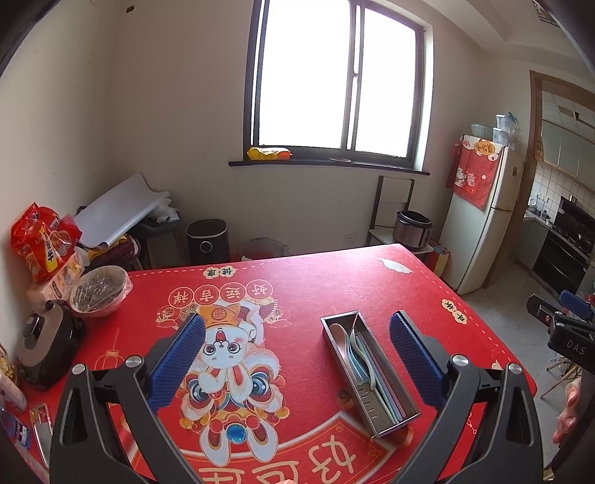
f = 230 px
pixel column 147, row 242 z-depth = 101.4 centimeters
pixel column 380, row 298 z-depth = 60.0 centimeters
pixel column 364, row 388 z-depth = 36.8 centimeters
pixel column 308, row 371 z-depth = 40.5 centimeters
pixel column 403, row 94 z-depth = 138.5 centimeters
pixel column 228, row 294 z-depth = 58.0 centimeters
